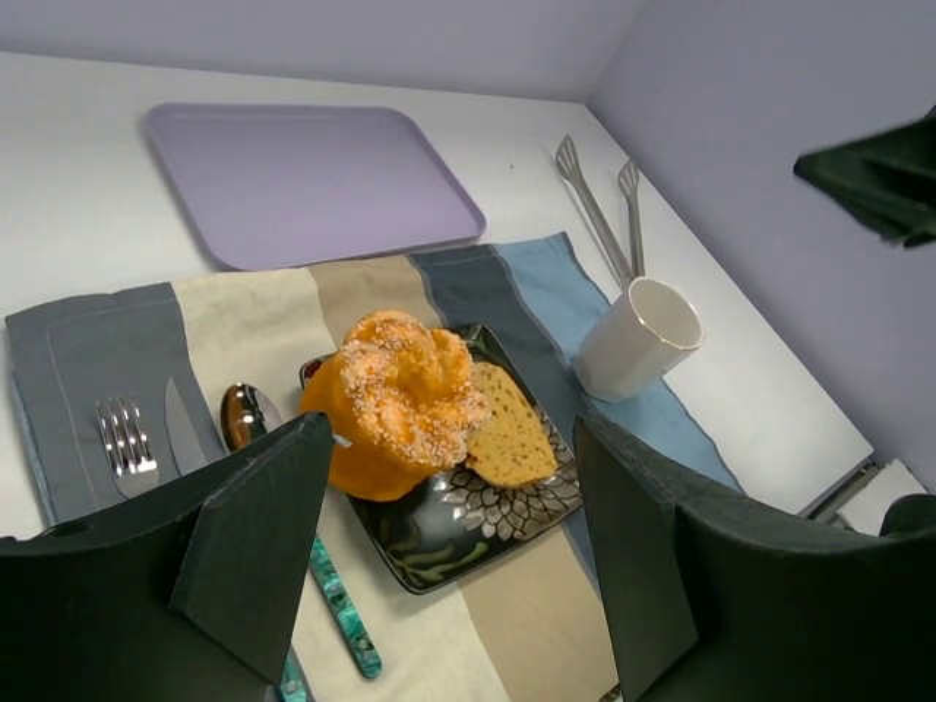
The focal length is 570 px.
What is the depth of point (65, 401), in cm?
35.7
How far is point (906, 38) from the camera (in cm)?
64.3
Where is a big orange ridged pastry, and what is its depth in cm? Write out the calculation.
Position in the image: (372, 394)
Edge pixels: (359, 322), (424, 477)
Span in the image = √((424 - 359)² + (477 - 322)²) = 168 px
True span ≈ 10.8 cm
Depth = focal length · true span / span in the image = 570 · 10.8 / 168 = 36.6 cm
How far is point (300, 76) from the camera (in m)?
0.683
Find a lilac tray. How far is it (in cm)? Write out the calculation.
Position in the image: (284, 186)
Edge pixels: (174, 187), (462, 187)
Span in the image = 462 - 174 = 288 px
True span ≈ 30.6 cm
Depth = focal length · true span / span in the image = 570 · 30.6 / 288 = 60.6 cm
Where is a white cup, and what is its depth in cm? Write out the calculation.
Position in the image: (635, 332)
Edge pixels: (587, 391), (682, 297)
Span in the image = √((682 - 587)² + (391 - 297)²) = 134 px
True span ≈ 12.5 cm
Depth = focal length · true span / span in the image = 570 · 12.5 / 134 = 53.2 cm
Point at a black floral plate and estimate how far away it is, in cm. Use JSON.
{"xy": [457, 522], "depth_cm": 42.1}
